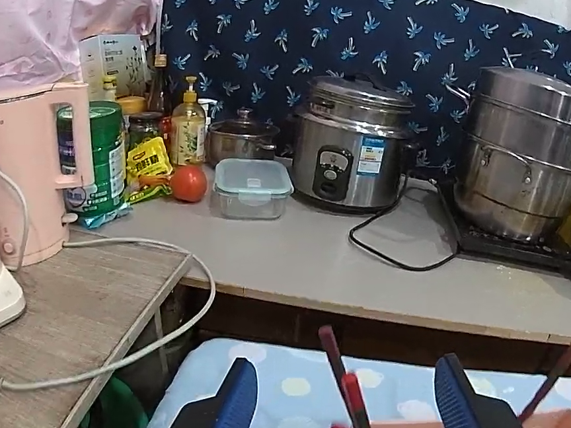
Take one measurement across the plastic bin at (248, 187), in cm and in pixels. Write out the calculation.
Physical span ≈ 14.7 cm
Edges: (213, 187), (292, 191)
Span in the image = √((292 - 213)² + (191 - 187)²) = 79 px
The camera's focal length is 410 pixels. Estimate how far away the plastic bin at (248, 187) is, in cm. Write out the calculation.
Distance = focal length × physical span / span in the image = 410 × 14.7 / 79 = 76.3 cm
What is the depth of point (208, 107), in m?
0.981
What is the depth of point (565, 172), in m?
0.675
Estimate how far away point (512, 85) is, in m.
0.649
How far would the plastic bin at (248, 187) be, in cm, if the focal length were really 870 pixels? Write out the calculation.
Distance = focal length × physical span / span in the image = 870 × 14.7 / 79 = 161.9 cm
